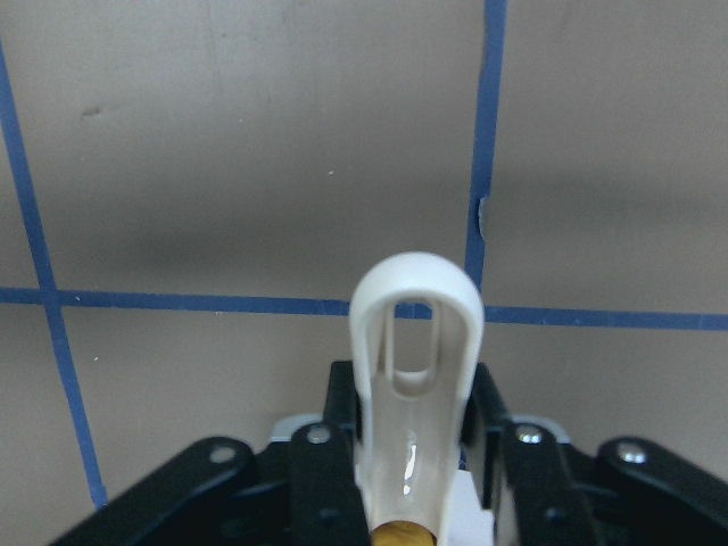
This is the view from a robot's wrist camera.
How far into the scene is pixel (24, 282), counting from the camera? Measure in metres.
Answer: 0.311 m
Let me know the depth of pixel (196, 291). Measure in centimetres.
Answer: 30.2 cm
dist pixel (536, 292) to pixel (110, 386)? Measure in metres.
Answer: 0.262 m
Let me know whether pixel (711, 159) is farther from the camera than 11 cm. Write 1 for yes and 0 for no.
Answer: 1
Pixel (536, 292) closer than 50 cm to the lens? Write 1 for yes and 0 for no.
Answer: 1
